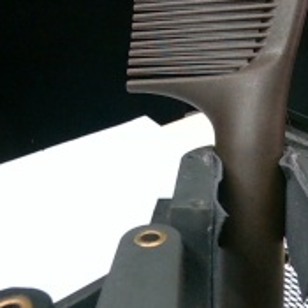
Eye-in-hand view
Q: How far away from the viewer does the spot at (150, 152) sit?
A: It's roughly 15.4 in from the lens.
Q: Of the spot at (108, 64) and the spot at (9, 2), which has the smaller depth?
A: Looks like the spot at (9, 2).
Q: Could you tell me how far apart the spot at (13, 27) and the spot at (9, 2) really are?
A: Approximately 0.9 in.
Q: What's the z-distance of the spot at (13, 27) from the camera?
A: 16.6 in, roughly.
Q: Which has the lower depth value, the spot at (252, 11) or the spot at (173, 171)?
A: Pretty sure it's the spot at (252, 11).
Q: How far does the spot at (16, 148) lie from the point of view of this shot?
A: The spot at (16, 148) sits about 18.5 in away.
